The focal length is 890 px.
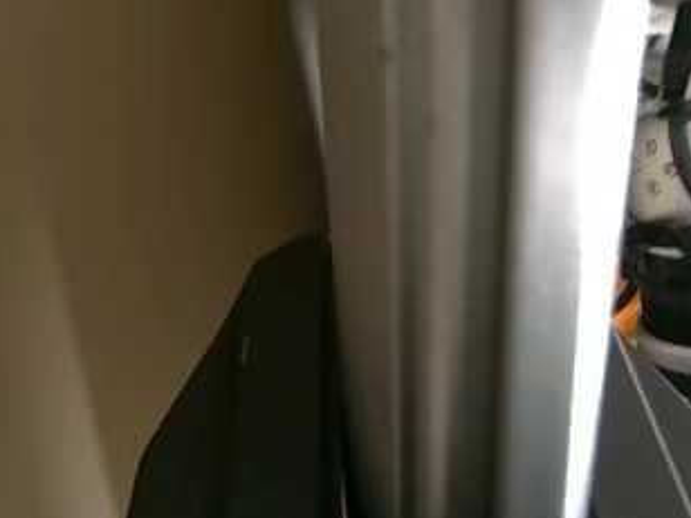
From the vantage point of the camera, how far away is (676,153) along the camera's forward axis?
0.297m

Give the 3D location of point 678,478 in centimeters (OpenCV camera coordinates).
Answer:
(2.5, 1.6, 6.8)

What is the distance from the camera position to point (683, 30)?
252 mm

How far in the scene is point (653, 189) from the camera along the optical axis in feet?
1.013

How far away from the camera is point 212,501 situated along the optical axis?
0.065 metres

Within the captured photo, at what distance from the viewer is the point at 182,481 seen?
0.066 metres

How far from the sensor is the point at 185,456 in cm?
6.7

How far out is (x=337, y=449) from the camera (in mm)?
67

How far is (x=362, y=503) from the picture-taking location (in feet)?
0.217

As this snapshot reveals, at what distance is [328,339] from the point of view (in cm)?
7.3

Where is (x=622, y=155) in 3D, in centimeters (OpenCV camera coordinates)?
(1.8, -0.7, 5.7)
